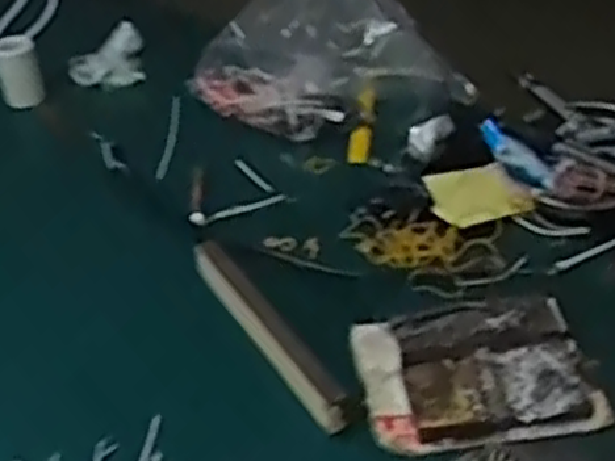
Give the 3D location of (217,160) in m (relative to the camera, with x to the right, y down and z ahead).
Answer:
(-0.079, -0.061, 0.823)

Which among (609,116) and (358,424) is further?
(609,116)

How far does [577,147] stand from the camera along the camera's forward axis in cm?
71.4

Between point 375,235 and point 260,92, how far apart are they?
0.776 feet

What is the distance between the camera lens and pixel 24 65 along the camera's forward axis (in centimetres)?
92.9

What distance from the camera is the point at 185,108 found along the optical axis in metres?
0.91

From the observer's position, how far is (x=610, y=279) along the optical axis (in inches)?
26.65

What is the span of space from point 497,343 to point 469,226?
0.426 ft

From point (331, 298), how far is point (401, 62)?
292mm

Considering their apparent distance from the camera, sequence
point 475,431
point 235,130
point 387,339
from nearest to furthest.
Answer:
point 475,431
point 387,339
point 235,130

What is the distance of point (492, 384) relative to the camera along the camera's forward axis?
1.986ft

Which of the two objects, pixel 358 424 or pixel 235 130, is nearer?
pixel 358 424

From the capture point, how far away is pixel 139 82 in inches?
38.13

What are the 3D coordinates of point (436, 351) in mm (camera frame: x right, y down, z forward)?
(86, 80, 621)

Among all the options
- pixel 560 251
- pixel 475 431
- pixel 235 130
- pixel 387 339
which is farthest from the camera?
pixel 235 130

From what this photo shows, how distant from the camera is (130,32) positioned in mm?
990

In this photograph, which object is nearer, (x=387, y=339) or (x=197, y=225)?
(x=387, y=339)

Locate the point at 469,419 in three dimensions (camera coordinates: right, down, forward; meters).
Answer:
(0.101, 0.118, 0.583)

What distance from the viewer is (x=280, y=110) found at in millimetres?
869

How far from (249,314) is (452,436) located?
169 millimetres

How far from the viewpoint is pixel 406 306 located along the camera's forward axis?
2.190ft

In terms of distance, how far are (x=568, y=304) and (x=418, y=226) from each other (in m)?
0.13

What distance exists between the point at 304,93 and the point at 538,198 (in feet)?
0.84
